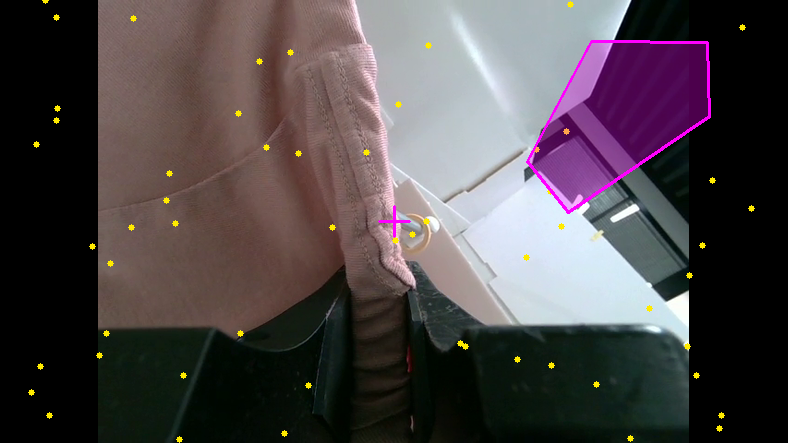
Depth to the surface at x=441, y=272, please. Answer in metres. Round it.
0.7 m

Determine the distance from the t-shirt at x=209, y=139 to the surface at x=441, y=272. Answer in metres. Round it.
0.6 m

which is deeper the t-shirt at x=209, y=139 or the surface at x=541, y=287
the surface at x=541, y=287

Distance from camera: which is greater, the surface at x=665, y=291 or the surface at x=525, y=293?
the surface at x=665, y=291

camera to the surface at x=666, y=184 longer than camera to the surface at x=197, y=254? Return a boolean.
true

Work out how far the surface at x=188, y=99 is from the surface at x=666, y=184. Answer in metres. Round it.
4.0 m

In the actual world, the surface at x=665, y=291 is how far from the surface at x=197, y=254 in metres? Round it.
4.1 m

